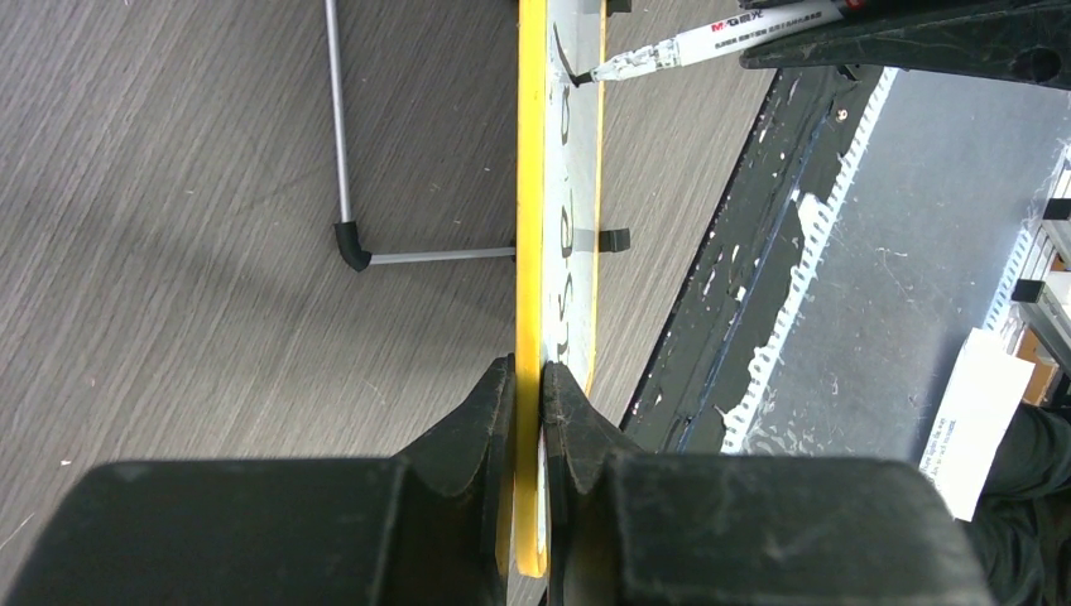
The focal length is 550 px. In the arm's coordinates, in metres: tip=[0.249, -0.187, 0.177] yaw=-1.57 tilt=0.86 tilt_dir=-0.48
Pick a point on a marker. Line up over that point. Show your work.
Marker: pixel (753, 28)
Where the gripper would land: (385, 304)
Error right in the picture ≈ 0.074 m
Error up in the picture ≈ 0.100 m
Picture right, in the arm's axes = (cos(yaw), sin(yaw)) = (cos(-1.57), sin(-1.57)) = (0.001, -1.000)
Picture up, in the arm's axes = (-sin(yaw), cos(yaw)) = (1.000, 0.001)
Move = error right × picture right + error up × picture up = 0.074 × (0.001, -1.000) + 0.100 × (1.000, 0.001) = (0.100, -0.074) m
New position = tip + move = (0.249, -0.187) + (0.100, -0.074) = (0.349, -0.261) m
Distance to move = √(0.100² + (-0.074)²) = 0.124 m
Already lined up (within 0.02 m)? 0.124 ≥ 0.02, so no
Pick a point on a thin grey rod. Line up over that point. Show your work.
Thin grey rod: pixel (340, 126)
Where the gripper would land: (385, 304)
Error right in the picture ≈ -0.020 m
Error up in the picture ≈ 0.090 m
Picture right, in the arm's axes = (cos(yaw), sin(yaw)) = (cos(-1.57), sin(-1.57)) = (0.001, -1.000)
Picture up, in the arm's axes = (-sin(yaw), cos(yaw)) = (1.000, 0.001)
Move = error right × picture right + error up × picture up = -0.020 × (0.001, -1.000) + 0.090 × (1.000, 0.001) = (0.090, 0.020) m
New position = tip + move = (0.249, -0.187) + (0.090, 0.020) = (0.339, -0.167) m
Distance to move = √(0.090² + 0.020²) = 0.092 m
Already lined up (within 0.02 m)? 0.092 ≥ 0.02, so no
